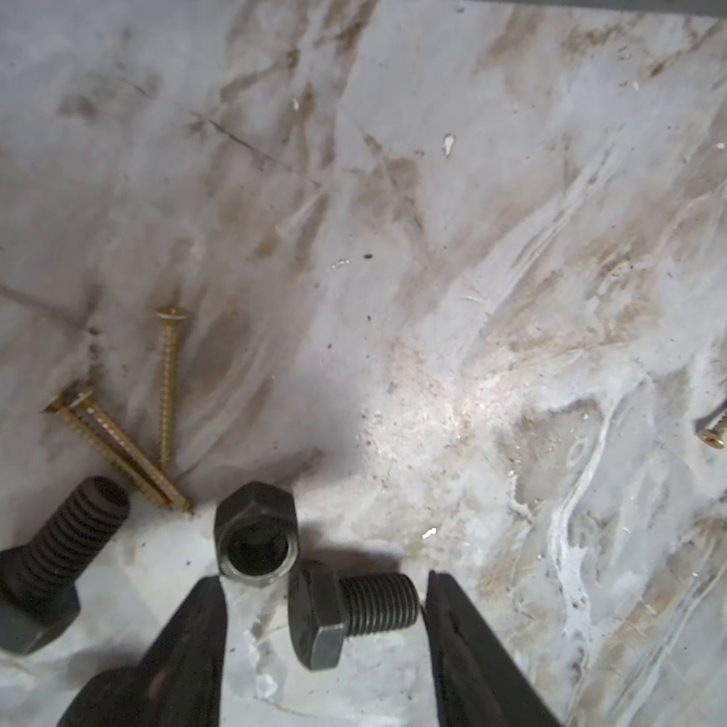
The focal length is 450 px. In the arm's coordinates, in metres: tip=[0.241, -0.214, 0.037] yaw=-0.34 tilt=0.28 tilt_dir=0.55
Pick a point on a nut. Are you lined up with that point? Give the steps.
Nut: pixel (256, 527)
Going straight down, the gripper lands at: (305, 517)
Gap right in the image ≈ -0.014 m
Gap up in the image ≈ 0.007 m, ignoring height (the point only appears below the landing spot because of the viewpoint)
Image right, in the arm's axes = (cos(yaw), sin(yaw)) = (cos(-0.34), sin(-0.34)) = (0.943, -0.333)
Image up, in the arm's axes = (-sin(yaw), cos(yaw)) = (0.333, 0.943)
Move = gap right × image right + gap up × image up = -0.014 × (0.943, -0.333) + 0.007 × (0.333, 0.943) = (-0.011, 0.011) m
Goal = tip + move = (0.241, -0.214) + (-0.011, 0.011) = (0.230, -0.203) m
Length of the move = √((-0.011)² + 0.011²) = 0.016 m
Lined up (within 0.02 m)? 0.016 < 0.02, so yes
